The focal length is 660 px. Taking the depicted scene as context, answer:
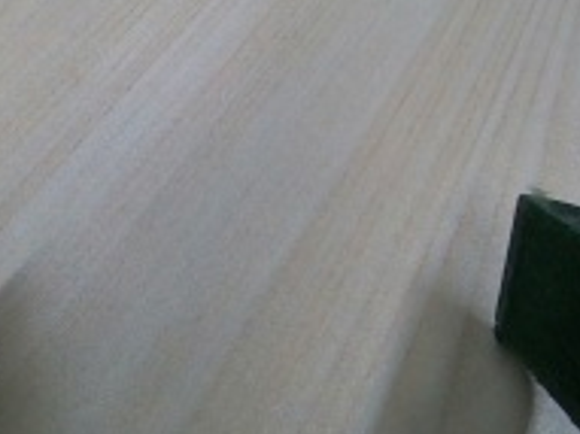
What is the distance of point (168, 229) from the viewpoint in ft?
0.360

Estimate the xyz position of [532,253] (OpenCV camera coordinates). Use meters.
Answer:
(0.030, 0.004, 0.089)

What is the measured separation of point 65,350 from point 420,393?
0.054 m

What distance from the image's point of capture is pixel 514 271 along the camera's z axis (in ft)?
0.311

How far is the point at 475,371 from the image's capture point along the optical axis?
10.7cm

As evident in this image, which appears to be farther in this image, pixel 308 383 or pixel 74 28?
pixel 74 28

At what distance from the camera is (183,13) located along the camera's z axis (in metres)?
0.131

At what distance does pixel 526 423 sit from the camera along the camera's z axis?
0.105 m

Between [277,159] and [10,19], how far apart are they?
6.1cm

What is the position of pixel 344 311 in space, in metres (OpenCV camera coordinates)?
(0.008, 0.015, 0.108)

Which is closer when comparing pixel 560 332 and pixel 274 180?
pixel 560 332

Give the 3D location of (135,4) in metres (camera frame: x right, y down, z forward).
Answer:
(-0.032, -0.043, 0.130)

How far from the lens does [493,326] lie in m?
0.111

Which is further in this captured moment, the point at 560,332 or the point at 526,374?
the point at 526,374

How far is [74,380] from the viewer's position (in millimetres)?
97

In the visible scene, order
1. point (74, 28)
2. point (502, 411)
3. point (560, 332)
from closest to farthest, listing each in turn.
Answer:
point (560, 332) < point (502, 411) < point (74, 28)

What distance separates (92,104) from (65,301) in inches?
1.51

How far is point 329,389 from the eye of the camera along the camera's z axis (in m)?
0.103

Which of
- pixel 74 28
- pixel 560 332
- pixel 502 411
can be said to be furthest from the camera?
pixel 74 28

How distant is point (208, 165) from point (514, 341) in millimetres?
56

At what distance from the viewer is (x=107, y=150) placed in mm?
115

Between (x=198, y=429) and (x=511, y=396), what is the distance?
0.156 ft

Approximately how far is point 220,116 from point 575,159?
65 mm
